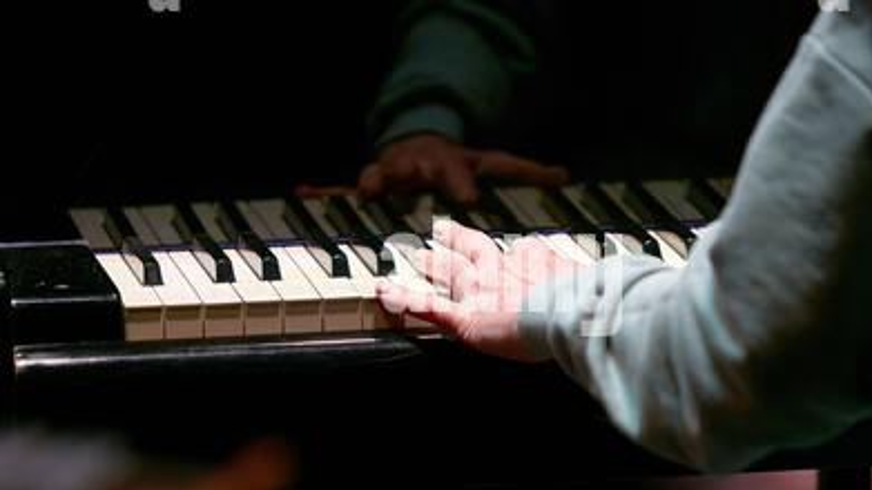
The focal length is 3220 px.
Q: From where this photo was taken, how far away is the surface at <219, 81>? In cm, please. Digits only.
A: 199
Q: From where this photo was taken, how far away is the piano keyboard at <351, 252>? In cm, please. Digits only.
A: 195
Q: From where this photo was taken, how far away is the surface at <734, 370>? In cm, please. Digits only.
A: 154
